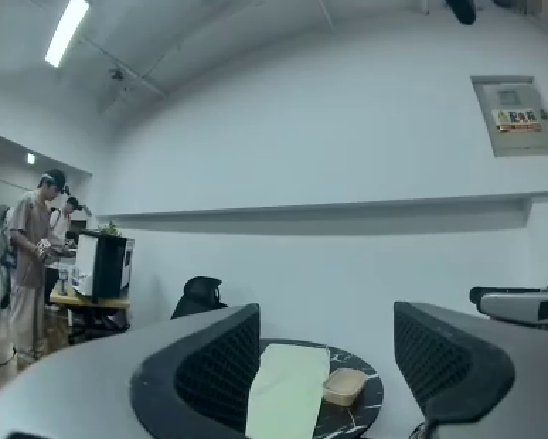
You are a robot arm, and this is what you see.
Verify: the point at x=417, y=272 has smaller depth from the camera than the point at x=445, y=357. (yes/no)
No.
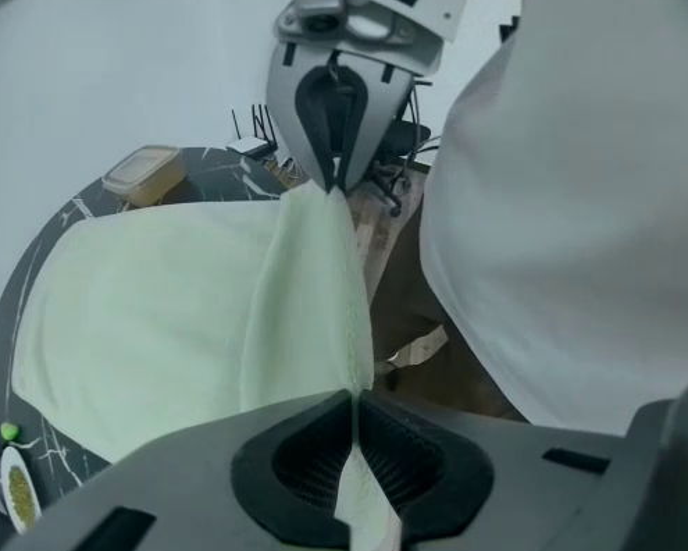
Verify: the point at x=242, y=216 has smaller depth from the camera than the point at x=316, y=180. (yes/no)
No.
